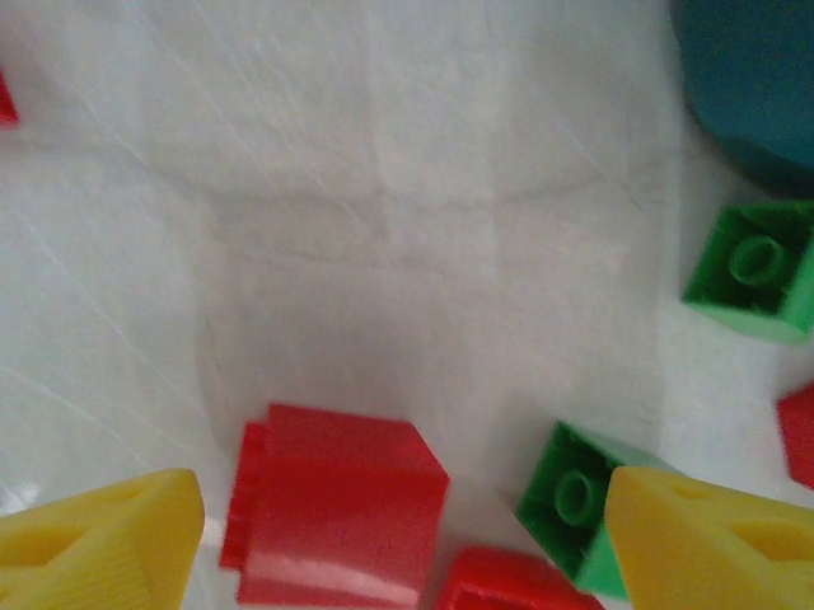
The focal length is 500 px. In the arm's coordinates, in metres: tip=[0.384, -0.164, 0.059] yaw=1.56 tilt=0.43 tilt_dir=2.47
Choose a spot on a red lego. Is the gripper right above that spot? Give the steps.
Red lego: at (337, 505)
Where the gripper would land: (391, 474)
Gap right in the picture ≈ -0.011 m
Gap up in the picture ≈ -0.005 m
Picture right, in the arm's axes = (cos(yaw), sin(yaw)) = (cos(1.56), sin(1.56)) = (0.011, 1.000)
Picture up, in the arm's axes = (-sin(yaw), cos(yaw)) = (-1.000, 0.011)
Move = gap right × picture right + gap up × picture up = -0.011 × (0.011, 1.000) + (-0.005) × (-1.000, 0.011) = (0.005, -0.011) m
Goal = tip + move = (0.384, -0.164) + (0.005, -0.011) = (0.389, -0.175) m
Length of the move = √(0.005² + (-0.011)²) = 0.012 m
Lined up (within 0.02 m)? 0.012 < 0.02, so yes
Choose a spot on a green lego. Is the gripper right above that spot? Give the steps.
Green lego: at (753, 278)
Where the gripper would land: (391, 474)
Gap right in the picture ≈ 0.102 m
Gap up in the picture ≈ 0.037 m
Picture right, in the arm's axes = (cos(yaw), sin(yaw)) = (cos(1.56), sin(1.56)) = (0.011, 1.000)
Picture up, in the arm's axes = (-sin(yaw), cos(yaw)) = (-1.000, 0.011)
Move = gap right × picture right + gap up × picture up = 0.102 × (0.011, 1.000) + 0.037 × (-1.000, 0.011) = (-0.036, 0.102) m
Goal = tip + move = (0.384, -0.164) + (-0.036, 0.102) = (0.348, -0.062) m
Length of the move = √((-0.036)² + 0.102²) = 0.108 m
Lined up (within 0.02 m)? 0.108 ≥ 0.02, so no
